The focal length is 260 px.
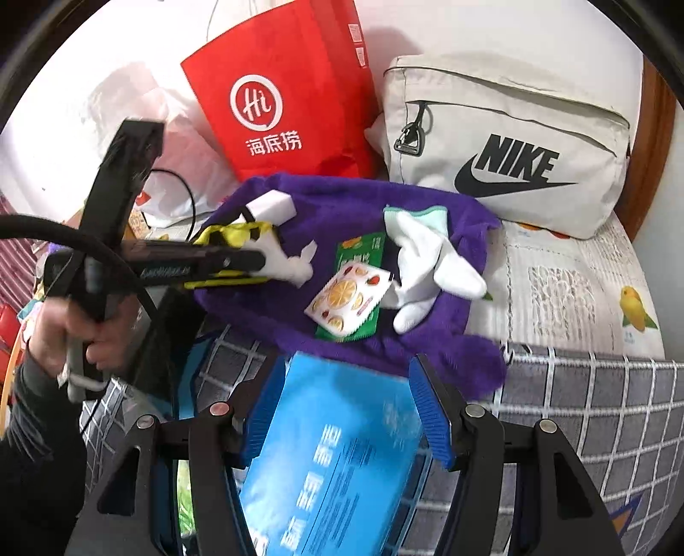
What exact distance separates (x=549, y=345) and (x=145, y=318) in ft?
1.232

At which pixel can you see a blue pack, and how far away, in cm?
(334, 453), 11.7 cm

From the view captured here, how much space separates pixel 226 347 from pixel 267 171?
260 mm

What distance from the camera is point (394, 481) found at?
0.105m

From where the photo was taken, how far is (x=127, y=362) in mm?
178

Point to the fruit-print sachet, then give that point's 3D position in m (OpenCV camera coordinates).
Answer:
[349, 300], at (0.001, 0.007, 0.209)

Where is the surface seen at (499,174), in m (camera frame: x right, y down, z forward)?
(0.155, -0.120, 0.219)

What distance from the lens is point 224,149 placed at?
1.121ft

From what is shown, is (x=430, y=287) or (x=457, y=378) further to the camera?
(x=430, y=287)

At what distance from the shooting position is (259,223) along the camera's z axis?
271mm

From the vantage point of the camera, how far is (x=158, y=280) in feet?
0.399

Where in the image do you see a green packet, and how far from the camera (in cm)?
(364, 257), 24.8 cm

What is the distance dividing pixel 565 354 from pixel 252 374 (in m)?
0.266

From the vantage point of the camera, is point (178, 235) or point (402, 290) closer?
point (402, 290)

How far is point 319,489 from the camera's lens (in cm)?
10.6

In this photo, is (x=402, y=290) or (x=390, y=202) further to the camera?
(x=390, y=202)

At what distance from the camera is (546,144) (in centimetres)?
17.9

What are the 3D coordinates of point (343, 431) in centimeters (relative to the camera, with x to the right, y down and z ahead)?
(-0.2, 7.3, 12.3)

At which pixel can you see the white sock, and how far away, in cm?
(428, 265), 18.9 cm

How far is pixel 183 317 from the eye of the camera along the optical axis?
0.772ft

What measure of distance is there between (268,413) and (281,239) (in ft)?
0.817
